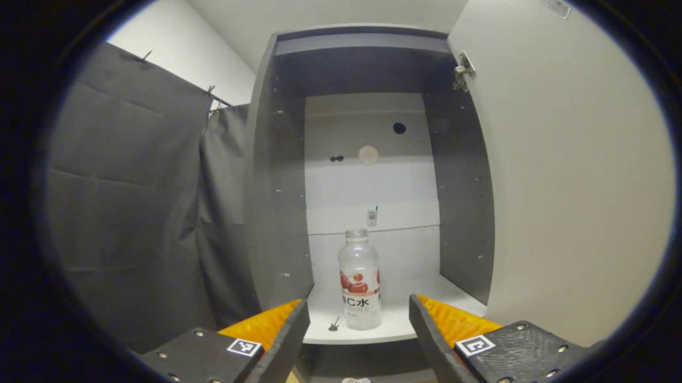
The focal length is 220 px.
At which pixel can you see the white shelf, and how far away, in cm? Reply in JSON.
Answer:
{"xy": [393, 329], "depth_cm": 28.6}

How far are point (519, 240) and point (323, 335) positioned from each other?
0.351 m

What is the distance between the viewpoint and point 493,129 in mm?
237

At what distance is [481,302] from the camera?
28.4 centimetres

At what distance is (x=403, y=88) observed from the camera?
54.1 cm

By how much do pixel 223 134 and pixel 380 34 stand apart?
1.121m

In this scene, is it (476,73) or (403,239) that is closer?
(476,73)

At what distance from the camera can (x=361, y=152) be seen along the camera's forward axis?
0.578 meters

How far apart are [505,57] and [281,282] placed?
1.672 feet

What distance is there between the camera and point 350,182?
572mm

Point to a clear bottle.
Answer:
(359,286)

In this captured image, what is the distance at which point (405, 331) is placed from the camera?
0.272m

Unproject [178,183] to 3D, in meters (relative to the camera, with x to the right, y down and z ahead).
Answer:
(-0.822, -0.041, 0.839)

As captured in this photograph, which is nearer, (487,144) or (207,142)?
(487,144)

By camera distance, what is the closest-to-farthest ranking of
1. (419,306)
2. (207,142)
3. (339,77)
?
1. (419,306)
2. (339,77)
3. (207,142)

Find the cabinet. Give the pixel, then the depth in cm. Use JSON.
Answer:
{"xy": [280, 167], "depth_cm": 38.6}

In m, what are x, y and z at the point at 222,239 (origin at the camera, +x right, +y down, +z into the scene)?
(-0.609, 0.276, 0.939)

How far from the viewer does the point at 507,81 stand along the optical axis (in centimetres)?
17.2

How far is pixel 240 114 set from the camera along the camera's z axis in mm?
1169

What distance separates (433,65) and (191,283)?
130.0 centimetres
